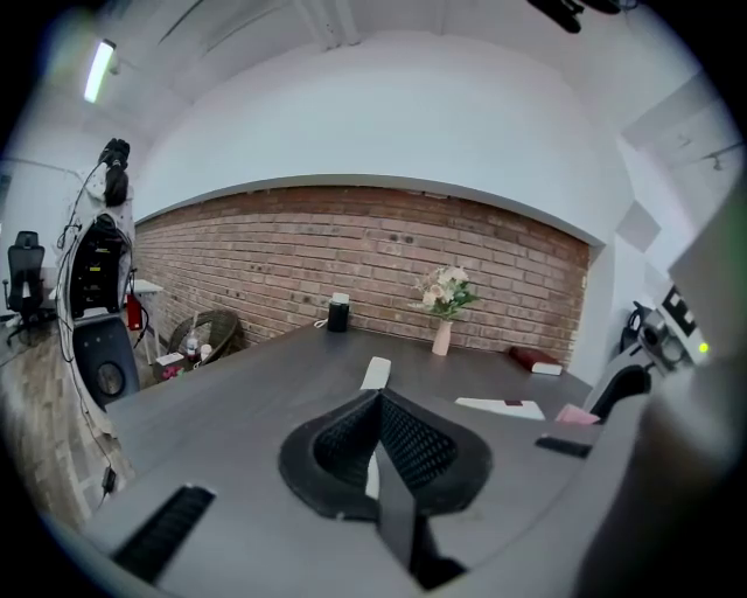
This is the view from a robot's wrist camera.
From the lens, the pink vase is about 0.627 metres away.
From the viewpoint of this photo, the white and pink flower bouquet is 0.539 metres away.
